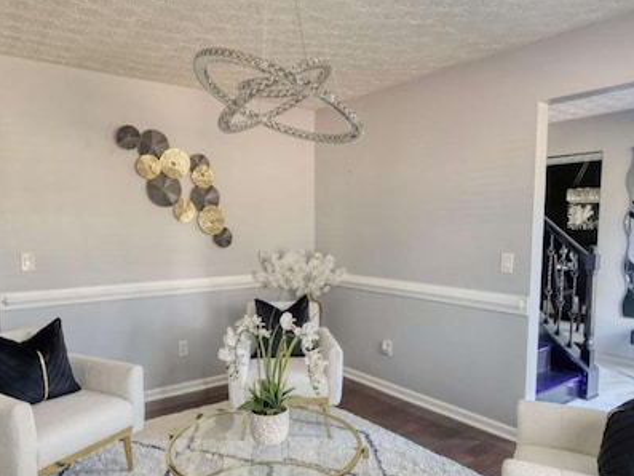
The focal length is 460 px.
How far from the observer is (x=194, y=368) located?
152 inches

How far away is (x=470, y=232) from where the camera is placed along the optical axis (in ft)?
10.9

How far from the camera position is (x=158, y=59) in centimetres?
314

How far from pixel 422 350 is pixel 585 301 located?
60.5 inches

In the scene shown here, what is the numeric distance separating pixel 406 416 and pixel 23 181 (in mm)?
3187

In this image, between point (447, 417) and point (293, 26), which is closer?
point (293, 26)

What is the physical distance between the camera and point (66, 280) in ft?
10.8

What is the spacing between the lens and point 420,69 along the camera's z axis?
344 cm

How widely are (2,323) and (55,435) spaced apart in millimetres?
1304

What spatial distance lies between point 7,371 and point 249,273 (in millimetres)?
2121

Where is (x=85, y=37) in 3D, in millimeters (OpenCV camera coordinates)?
(-1379, -1186, 2761)

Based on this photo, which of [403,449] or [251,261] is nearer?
[403,449]

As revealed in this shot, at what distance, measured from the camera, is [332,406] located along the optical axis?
324 cm

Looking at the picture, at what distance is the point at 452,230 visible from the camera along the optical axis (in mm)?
3434

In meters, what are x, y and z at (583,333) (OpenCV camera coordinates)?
(2.26, 0.81, 3.94)

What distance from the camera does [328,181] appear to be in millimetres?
4482

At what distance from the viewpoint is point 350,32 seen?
9.00ft

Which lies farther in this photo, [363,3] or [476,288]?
[476,288]

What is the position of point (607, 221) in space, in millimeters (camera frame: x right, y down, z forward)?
(3001, -163, 4864)

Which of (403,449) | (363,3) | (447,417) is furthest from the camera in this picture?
(447,417)

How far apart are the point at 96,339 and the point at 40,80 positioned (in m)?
1.87

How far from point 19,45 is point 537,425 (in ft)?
11.8

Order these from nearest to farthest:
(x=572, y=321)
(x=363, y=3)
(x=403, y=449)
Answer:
(x=363, y=3), (x=403, y=449), (x=572, y=321)
